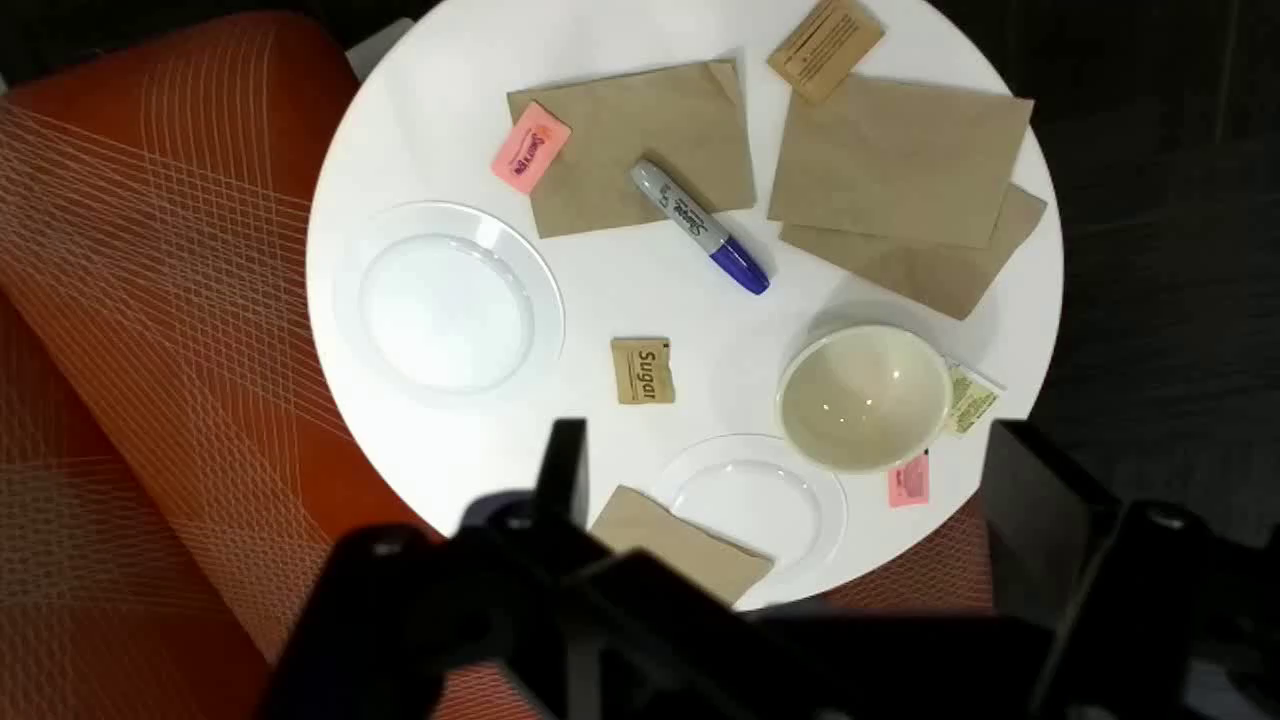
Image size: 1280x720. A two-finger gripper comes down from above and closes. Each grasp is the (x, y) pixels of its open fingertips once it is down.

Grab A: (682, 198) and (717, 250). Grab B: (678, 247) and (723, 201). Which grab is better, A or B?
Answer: B

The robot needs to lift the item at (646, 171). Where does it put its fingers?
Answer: [[685, 245], [722, 209]]

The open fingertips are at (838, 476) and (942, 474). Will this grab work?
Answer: No

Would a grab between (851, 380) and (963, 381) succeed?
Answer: Yes

